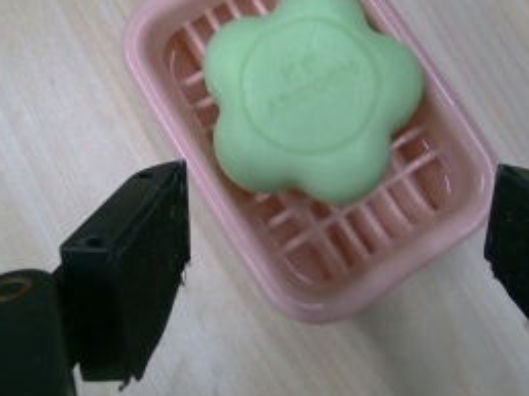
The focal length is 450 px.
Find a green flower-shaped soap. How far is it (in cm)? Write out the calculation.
Position in the image: (314, 91)
Opposite edges: (203, 73), (415, 109)
Size in pixels = √((415 − 203)² + (109 − 73)²) = 215 px
True size ≈ 6.2 cm
Distance from the camera = focal length × true size ÷ size in pixels = 450 × 6.2 ÷ 215 = 13.0 cm
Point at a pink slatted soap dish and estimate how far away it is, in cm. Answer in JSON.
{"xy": [448, 132], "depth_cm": 14.7}
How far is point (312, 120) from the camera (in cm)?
12.3
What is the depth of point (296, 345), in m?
0.167
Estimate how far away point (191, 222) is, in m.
0.172
